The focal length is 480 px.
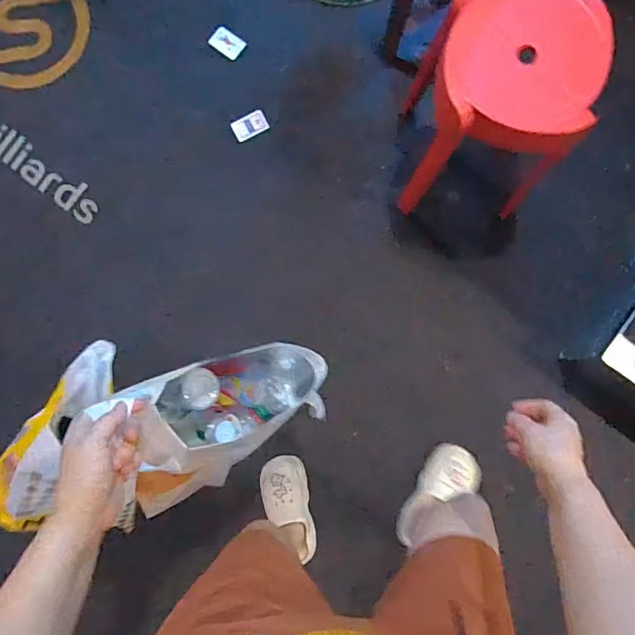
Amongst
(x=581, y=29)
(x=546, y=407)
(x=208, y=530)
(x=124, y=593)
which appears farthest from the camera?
(x=208, y=530)

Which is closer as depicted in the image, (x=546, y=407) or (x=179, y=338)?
(x=546, y=407)

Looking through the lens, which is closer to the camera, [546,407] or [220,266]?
[546,407]

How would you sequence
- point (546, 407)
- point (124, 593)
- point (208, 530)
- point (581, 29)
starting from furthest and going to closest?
point (208, 530), point (124, 593), point (581, 29), point (546, 407)

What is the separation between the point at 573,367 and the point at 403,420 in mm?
472

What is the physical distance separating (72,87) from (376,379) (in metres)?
1.135

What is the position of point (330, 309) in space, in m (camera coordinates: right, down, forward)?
(0.034, -0.022, 1.293)

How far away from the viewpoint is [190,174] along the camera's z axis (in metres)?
1.319

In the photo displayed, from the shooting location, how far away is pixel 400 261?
4.188 ft

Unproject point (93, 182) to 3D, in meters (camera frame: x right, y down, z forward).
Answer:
(-0.605, -0.366, 1.307)

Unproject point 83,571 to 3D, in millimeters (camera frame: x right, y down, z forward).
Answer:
(-191, 206, 393)

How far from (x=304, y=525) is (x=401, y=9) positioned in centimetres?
123.0

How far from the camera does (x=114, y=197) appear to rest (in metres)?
1.313

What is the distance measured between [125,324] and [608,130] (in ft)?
4.843

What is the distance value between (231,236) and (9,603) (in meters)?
1.070

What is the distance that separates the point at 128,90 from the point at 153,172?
8.97 inches

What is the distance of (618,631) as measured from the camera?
13.31 inches

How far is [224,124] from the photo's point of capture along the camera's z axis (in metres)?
1.305

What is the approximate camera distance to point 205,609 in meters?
0.528

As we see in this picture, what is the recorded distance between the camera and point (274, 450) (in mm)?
1279

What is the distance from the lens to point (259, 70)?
1.300 metres

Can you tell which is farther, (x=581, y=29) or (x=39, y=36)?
(x=39, y=36)

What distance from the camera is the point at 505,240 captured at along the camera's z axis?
1.271 m
